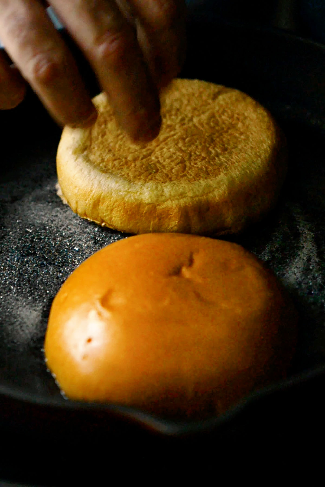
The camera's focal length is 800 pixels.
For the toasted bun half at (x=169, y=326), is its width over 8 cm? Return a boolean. True
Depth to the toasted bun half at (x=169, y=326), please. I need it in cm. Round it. 32 cm
